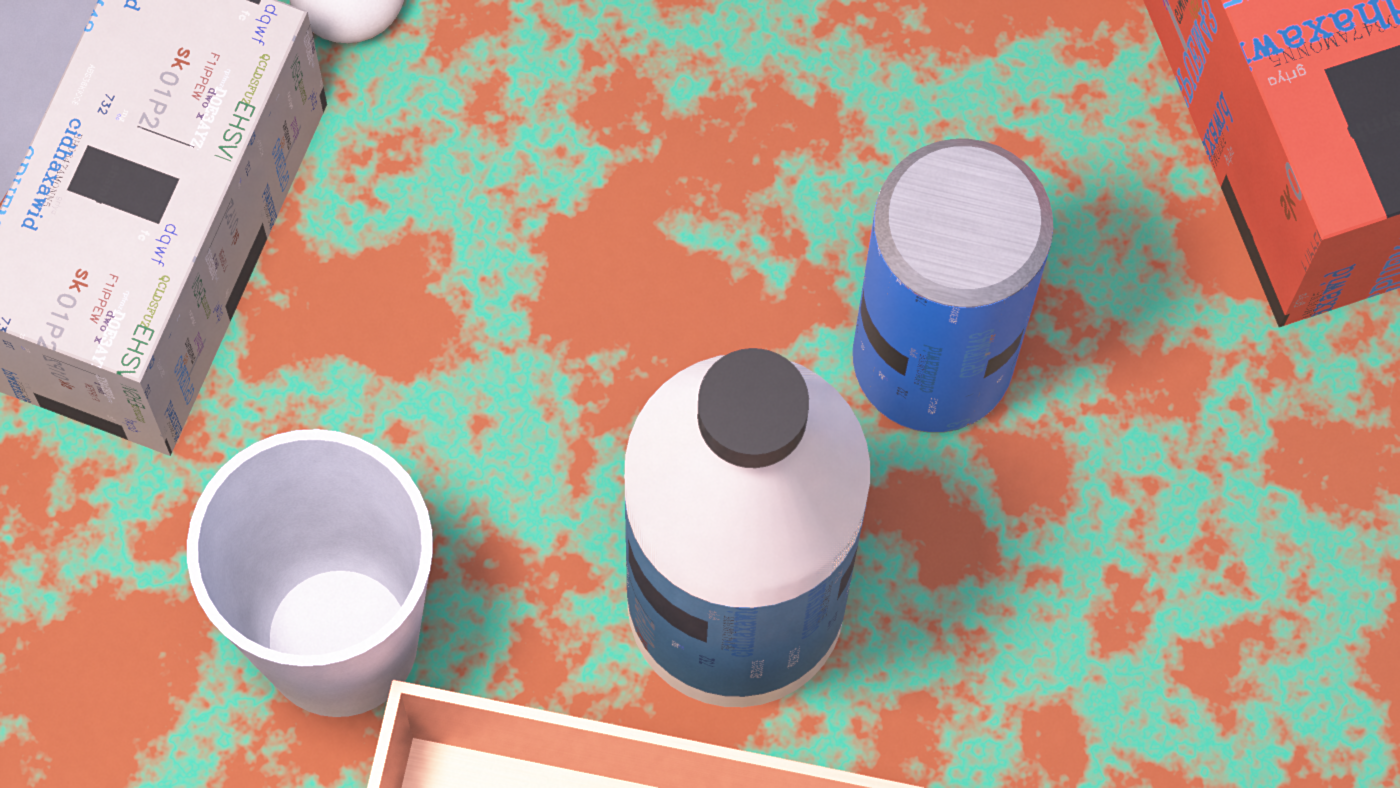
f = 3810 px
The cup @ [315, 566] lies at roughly 47.8 inches from the camera.
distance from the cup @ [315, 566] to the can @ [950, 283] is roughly 9.3 inches
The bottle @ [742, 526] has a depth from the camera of 41.5 inches.
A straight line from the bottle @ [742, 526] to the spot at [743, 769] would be 4.9 inches long.
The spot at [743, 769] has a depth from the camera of 45.4 inches.
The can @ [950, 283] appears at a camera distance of 44.0 inches.
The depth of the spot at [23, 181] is 46.5 inches.
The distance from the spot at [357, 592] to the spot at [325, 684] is 3.3 inches.
